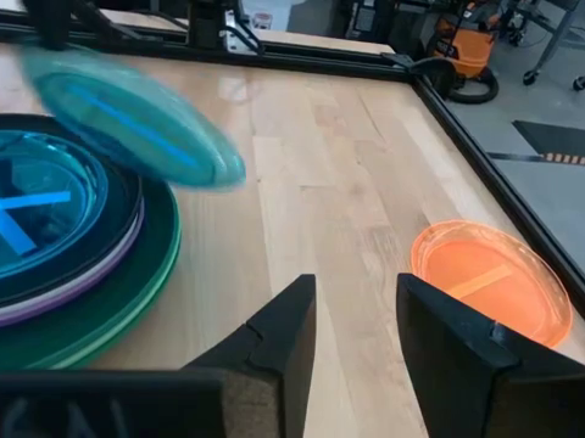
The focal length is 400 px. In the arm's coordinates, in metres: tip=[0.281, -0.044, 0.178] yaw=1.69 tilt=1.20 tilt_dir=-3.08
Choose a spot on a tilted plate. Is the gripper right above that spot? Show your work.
Tilted plate: at (124, 116)
Where the gripper would land: below the picture
Offset right in the picture ~ -0.121 m
Offset up in the picture ~ 0.149 m
Picture right, in the arm's axes = (cos(yaw), sin(yaw)) = (cos(1.69), sin(1.69)) = (-0.119, 0.993)
Picture up, in the arm's axes = (-sin(yaw), cos(yaw)) = (-0.993, -0.119)
Move = offset right * picture right + offset up * picture up = -0.121 * (-0.119, 0.993) + 0.149 * (-0.993, -0.119) = (-0.134, -0.138) m
Target = tip + move = (0.281, -0.044) + (-0.134, -0.138) = (0.147, -0.182) m
Distance to move = sqrt((-0.134)**2 + (-0.138)**2) = 0.192 m
Lined up (within 0.02 m)? 0.192 >= 0.02, so no
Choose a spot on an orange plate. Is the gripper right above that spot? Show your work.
Orange plate: at (491, 279)
Where the gripper would land: below the picture
Offset right in the picture ~ 0.199 m
Offset up in the picture ~ 0.188 m
Picture right, in the arm's axes = (cos(yaw), sin(yaw)) = (cos(1.69), sin(1.69)) = (-0.119, 0.993)
Picture up, in the arm's axes = (-sin(yaw), cos(yaw)) = (-0.993, -0.119)
Move = offset right * picture right + offset up * picture up = 0.199 * (-0.119, 0.993) + 0.188 * (-0.993, -0.119) = (-0.210, 0.175) m
Target = tip + move = (0.281, -0.044) + (-0.210, 0.175) = (0.071, 0.131) m
Distance to move = sqrt((-0.210)**2 + 0.175**2) = 0.273 m
Lined up (within 0.02 m)? 0.273 >= 0.02, so no
